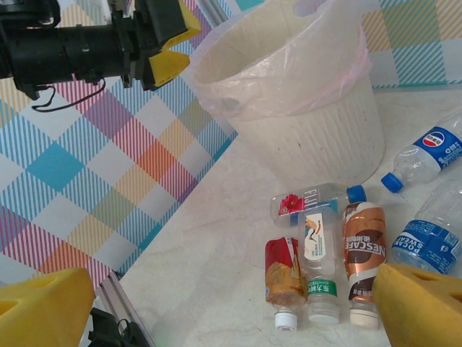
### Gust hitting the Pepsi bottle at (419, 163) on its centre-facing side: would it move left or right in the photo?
Right.

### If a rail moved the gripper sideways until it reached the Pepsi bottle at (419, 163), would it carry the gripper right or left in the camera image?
Right.

